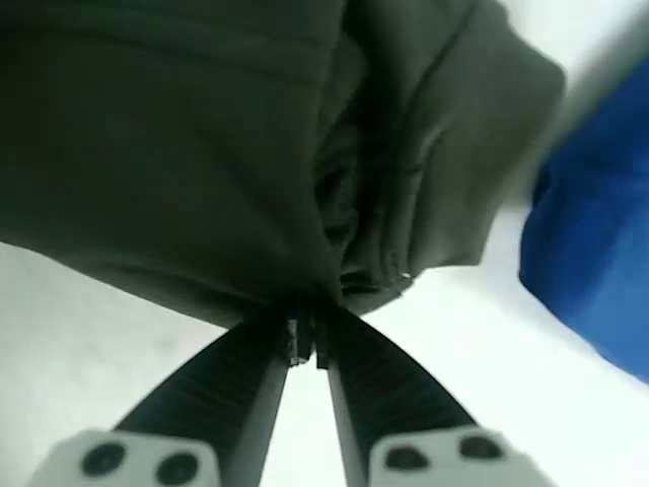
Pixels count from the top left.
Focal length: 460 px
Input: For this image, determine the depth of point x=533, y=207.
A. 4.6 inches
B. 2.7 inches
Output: A
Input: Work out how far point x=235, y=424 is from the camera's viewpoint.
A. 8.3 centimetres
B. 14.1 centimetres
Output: A
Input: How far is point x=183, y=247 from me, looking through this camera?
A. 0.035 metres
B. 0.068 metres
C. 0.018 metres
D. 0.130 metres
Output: D
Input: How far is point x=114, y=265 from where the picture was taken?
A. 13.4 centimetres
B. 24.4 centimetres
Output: A
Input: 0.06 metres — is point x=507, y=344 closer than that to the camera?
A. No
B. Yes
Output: A
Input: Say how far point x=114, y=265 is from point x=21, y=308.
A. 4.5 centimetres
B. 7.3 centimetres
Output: A
